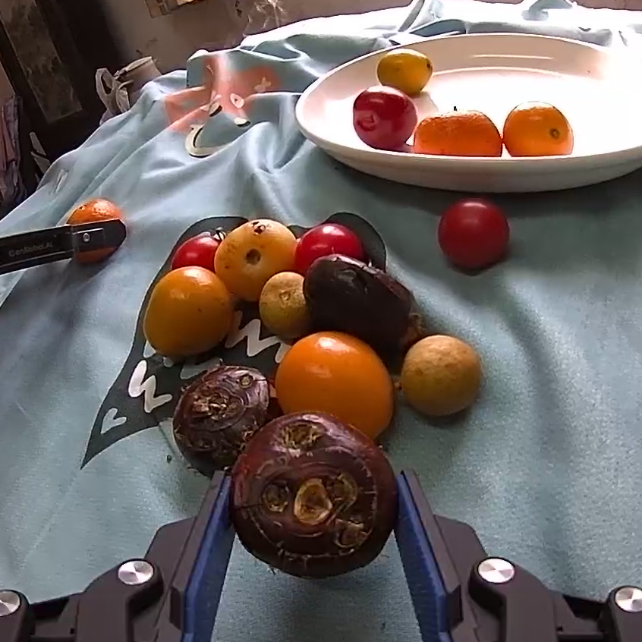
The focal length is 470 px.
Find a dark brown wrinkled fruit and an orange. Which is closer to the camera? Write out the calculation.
Dark brown wrinkled fruit: pixel (313, 488), depth: about 10.8 cm
Orange: pixel (334, 375), depth: about 14.2 cm
Depths: 10.8 < 14.2
Closer: dark brown wrinkled fruit
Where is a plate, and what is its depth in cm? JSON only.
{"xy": [625, 111], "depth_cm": 22.8}
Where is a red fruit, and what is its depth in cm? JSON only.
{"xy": [473, 231], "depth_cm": 17.6}
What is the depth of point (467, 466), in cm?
13.8
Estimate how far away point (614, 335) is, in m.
0.144
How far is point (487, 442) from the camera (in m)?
0.141
